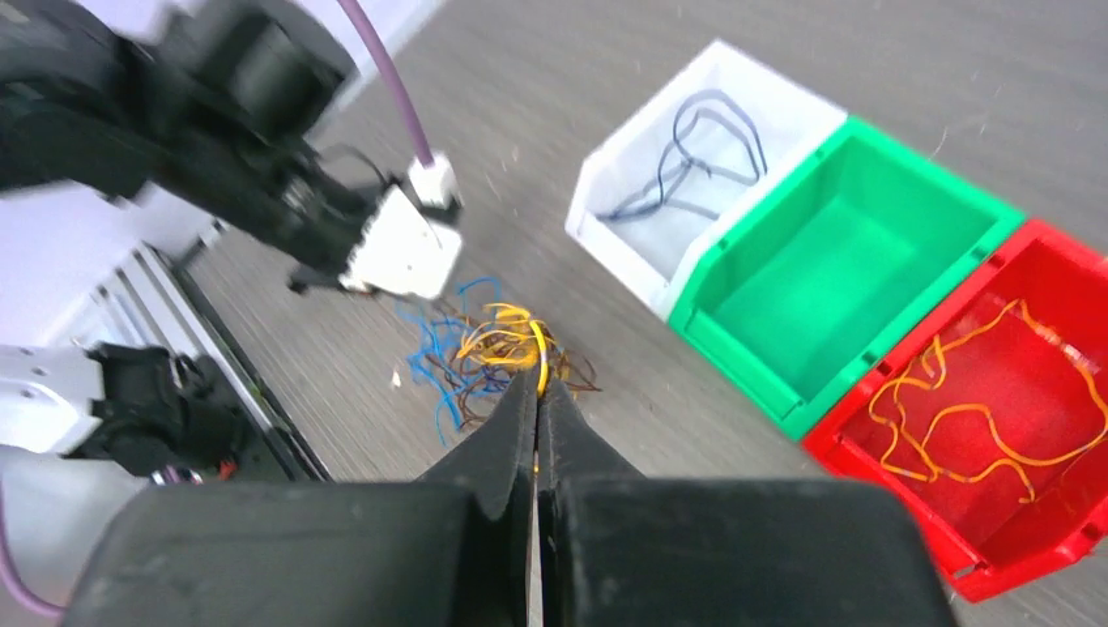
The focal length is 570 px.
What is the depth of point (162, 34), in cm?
27.3
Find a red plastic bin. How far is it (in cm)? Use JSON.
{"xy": [1002, 541], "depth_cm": 31.8}
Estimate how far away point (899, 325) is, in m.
0.324
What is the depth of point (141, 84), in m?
0.271
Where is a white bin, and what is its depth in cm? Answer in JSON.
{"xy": [670, 238], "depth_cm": 47.0}
